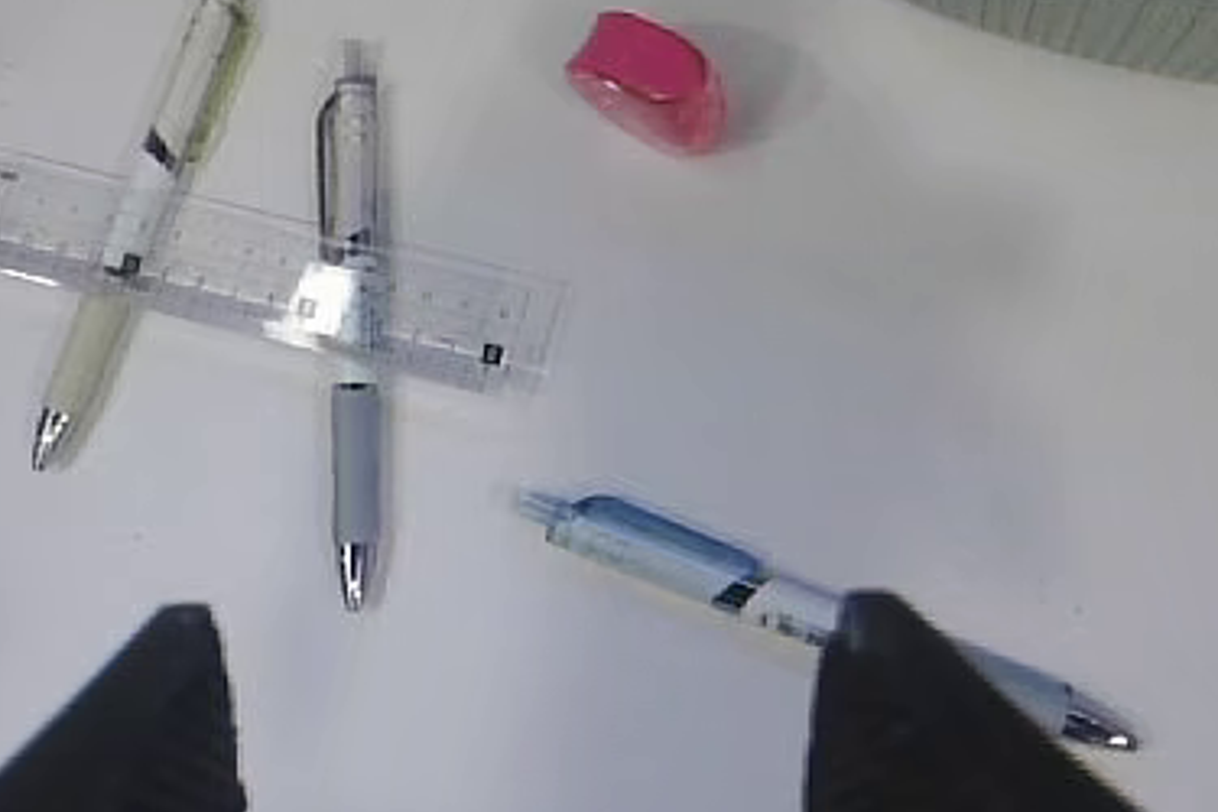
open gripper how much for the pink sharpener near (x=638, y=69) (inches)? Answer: It's about 1.6 in across.
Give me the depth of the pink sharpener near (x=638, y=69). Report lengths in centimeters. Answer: Close to 37.9 cm.
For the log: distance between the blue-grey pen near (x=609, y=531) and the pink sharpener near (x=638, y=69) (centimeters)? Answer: About 11.0 cm apart.
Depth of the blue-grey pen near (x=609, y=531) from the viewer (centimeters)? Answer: Roughly 37.9 cm.
